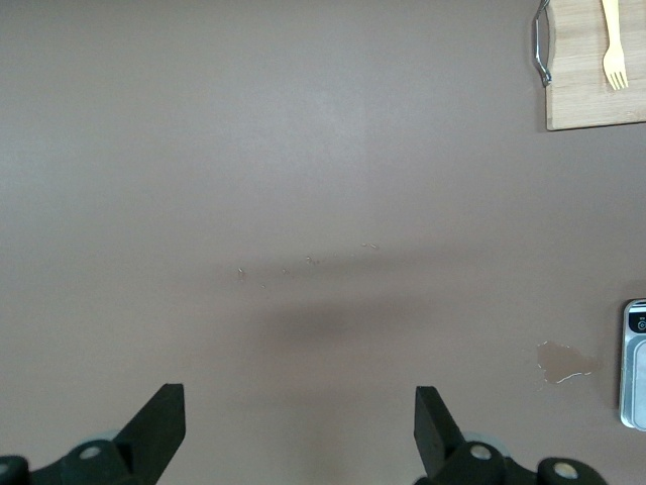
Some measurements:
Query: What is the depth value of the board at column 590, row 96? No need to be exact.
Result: 52 cm
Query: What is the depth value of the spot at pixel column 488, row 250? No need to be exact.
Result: 57 cm
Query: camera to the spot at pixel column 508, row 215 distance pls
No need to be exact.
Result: 56 cm
